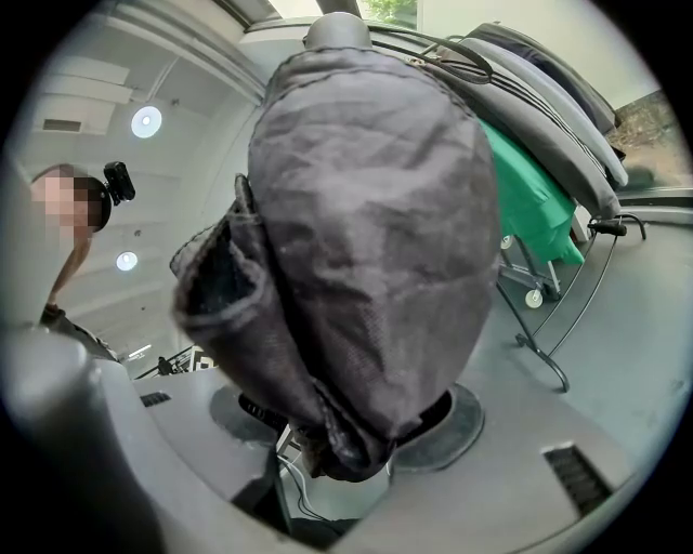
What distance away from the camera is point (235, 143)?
8.246 feet

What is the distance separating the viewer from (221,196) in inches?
110.55

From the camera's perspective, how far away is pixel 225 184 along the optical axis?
274.1 centimetres

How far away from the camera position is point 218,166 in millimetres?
2635
